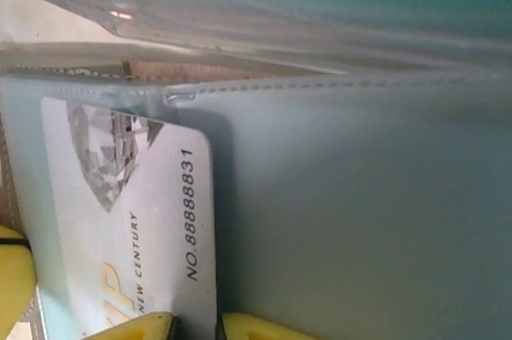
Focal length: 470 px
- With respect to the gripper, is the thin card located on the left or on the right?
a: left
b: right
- a
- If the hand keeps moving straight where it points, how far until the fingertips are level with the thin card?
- 0.4 in
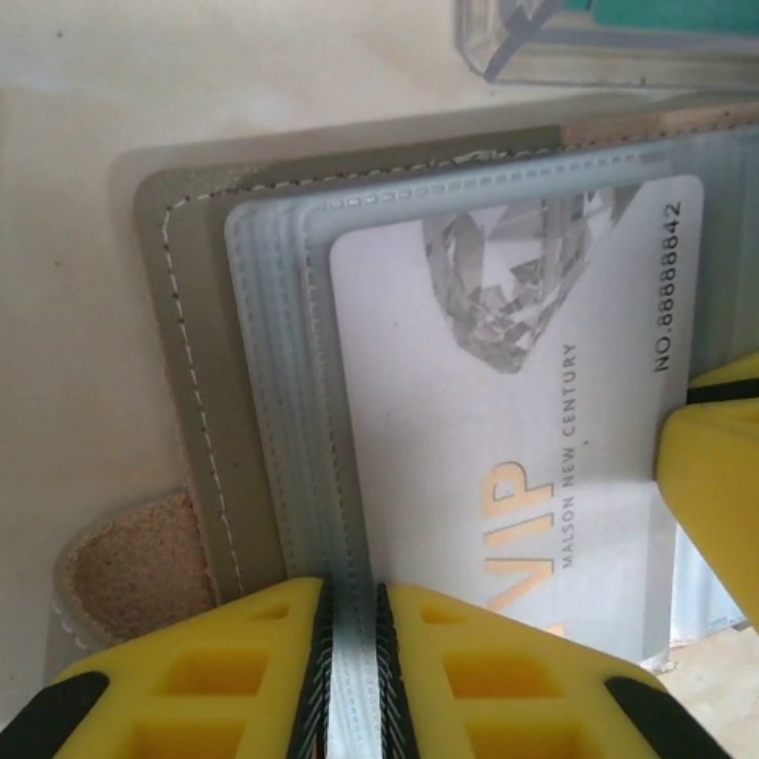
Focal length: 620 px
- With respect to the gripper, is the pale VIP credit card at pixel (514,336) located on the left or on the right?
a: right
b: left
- a
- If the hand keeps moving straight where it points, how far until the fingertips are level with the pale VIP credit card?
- 0.3 in
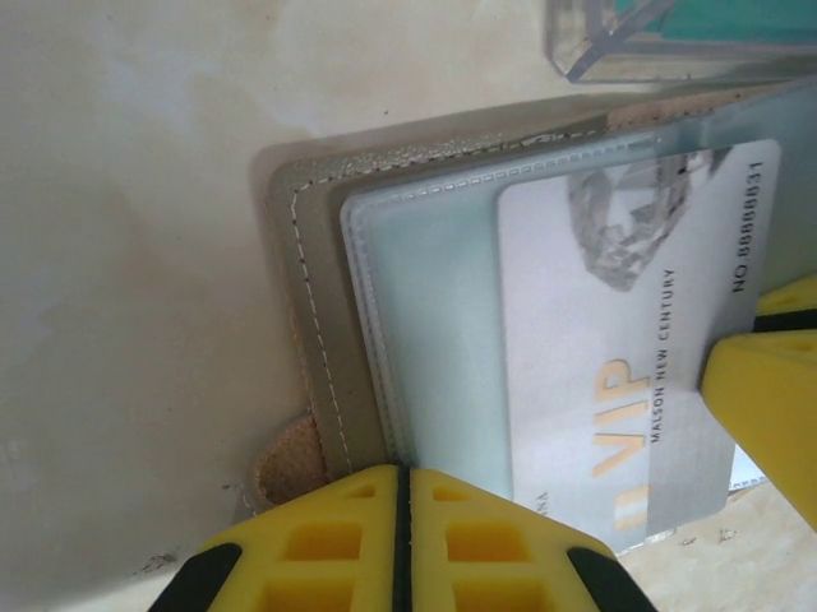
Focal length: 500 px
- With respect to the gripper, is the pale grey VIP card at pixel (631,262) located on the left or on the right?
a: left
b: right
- b
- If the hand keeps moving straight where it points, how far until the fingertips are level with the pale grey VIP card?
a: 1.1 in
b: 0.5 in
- b
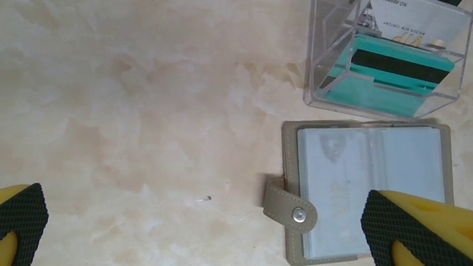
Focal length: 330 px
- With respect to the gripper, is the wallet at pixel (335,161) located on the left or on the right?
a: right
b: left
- a
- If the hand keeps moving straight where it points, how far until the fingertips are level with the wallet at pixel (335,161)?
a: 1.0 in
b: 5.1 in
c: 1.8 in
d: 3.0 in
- b
